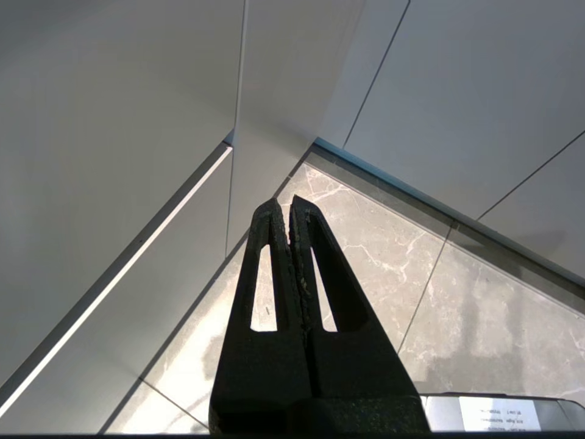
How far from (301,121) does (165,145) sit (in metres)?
0.413

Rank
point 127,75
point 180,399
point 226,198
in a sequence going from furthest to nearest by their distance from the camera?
point 180,399
point 226,198
point 127,75

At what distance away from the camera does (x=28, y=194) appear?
0.620ft

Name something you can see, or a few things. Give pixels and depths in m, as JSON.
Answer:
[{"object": "marble floor", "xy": [382, 256], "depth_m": 0.941}]

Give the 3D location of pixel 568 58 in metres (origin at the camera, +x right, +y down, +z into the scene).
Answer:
(0.368, -0.217, 0.571)

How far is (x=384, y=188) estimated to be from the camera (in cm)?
103.7

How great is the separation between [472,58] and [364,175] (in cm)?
44.3

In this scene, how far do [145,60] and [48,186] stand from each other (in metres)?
0.089

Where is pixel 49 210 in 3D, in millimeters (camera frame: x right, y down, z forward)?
(-136, -5, 208)

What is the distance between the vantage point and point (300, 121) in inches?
26.12

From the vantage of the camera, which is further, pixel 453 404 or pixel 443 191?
pixel 443 191

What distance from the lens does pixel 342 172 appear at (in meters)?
1.041

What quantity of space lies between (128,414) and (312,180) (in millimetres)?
658

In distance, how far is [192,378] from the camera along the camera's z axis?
740 millimetres

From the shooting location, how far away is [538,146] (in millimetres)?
692

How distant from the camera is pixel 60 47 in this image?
162mm

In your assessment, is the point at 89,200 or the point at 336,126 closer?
the point at 89,200

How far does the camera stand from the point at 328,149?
3.428ft
